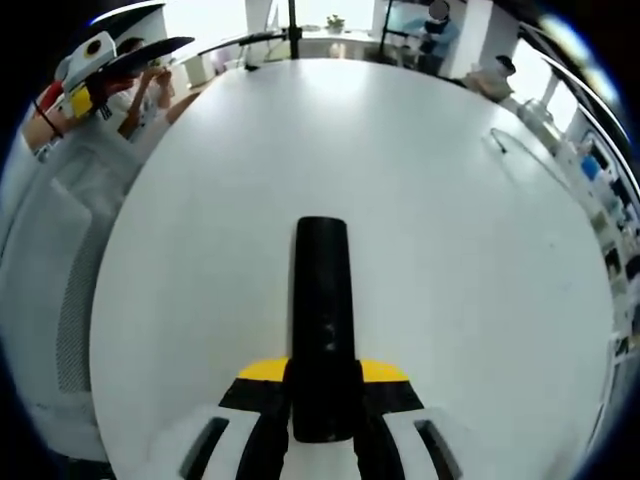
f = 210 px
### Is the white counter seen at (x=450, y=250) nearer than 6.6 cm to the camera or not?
no

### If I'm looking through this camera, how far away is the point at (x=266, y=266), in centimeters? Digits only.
15.1

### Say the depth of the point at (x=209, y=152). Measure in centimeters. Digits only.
21.2

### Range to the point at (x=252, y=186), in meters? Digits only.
0.184

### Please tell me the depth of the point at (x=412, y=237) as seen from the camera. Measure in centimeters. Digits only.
16.3

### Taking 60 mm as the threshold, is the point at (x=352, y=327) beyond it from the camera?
yes

